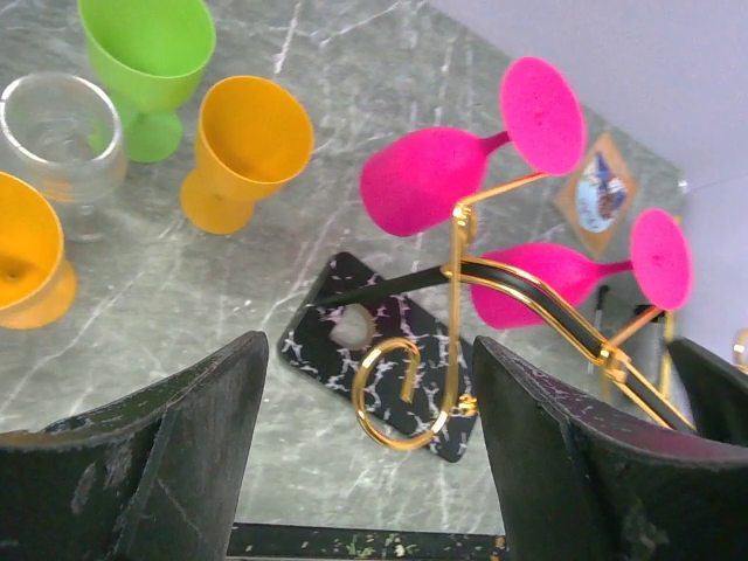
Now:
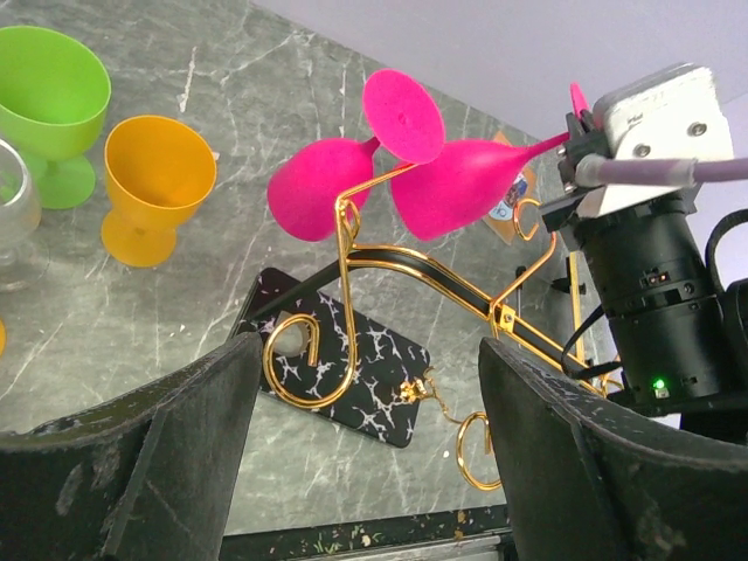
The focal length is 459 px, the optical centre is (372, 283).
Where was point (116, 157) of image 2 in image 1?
[210, 117]
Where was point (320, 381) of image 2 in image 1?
[380, 380]
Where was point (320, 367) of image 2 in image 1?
[382, 365]
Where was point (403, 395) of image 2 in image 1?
[462, 407]
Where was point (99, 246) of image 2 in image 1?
[177, 206]
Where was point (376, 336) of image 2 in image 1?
[443, 340]
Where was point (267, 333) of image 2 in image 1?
[332, 322]
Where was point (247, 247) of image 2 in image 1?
[323, 226]
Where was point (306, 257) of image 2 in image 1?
[383, 245]
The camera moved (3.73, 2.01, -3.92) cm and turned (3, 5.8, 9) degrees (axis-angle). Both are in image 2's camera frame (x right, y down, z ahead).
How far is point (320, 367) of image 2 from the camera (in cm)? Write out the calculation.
Same point in image 1: (382, 365)
Lens distortion: small
Without the rotation = (382, 365) rotated by (-3, -5.8, -9) degrees = (350, 391)
Disparity in x = 350 − 320 = 30 px
Pixels from centre = 350 − 372 = -22 px
Depth = (focal length × move right − pixels from centre × move ahead) ÷ disparity = (459 × 3.73 − (-22) × (-3.92)) ÷ 30 = (1712.07 − 86.24) ÷ 30 = 1625.83 ÷ 30 = 54.2 cm
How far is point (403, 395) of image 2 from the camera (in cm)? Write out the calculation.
Same point in image 1: (462, 407)
Lens distortion: small
Without the rotation = (462, 407) rotated by (-3, -5.8, -9) degrees = (436, 419)
Disparity in x = 436 − 403 = 33 px
Pixels from centre = 436 − 372 = 64 px
Depth = (focal length × move right − pixels from centre × move ahead) ÷ disparity = (459 × 3.73 − 64 × (-3.92)) ÷ 33 = (1712.07 − (-250.88)) ÷ 33 = 1962.95 ÷ 33 = 59.5 cm
